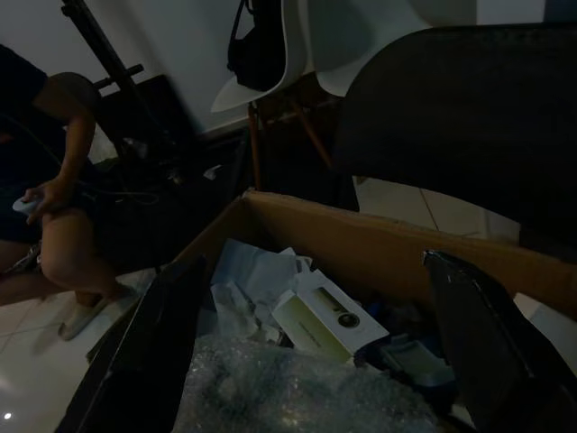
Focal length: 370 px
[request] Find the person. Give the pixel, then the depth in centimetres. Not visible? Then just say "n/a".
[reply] (x=54, y=180), 103.6cm
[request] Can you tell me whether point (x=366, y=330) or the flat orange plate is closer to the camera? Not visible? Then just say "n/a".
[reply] n/a
